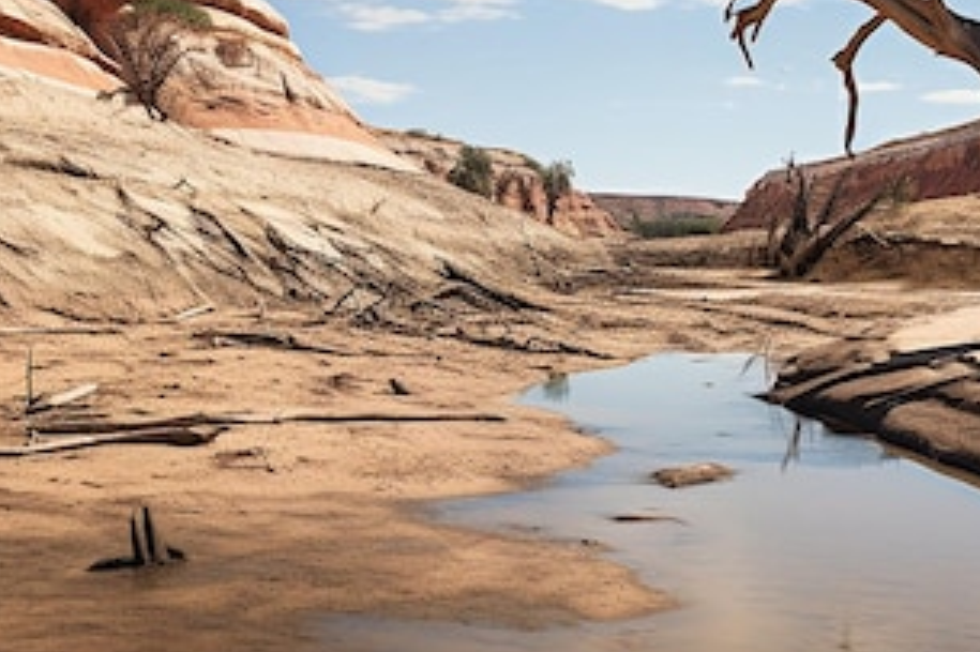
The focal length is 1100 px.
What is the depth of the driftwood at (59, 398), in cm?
532.0
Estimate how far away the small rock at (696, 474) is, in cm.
513.3
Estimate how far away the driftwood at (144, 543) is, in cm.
320.3
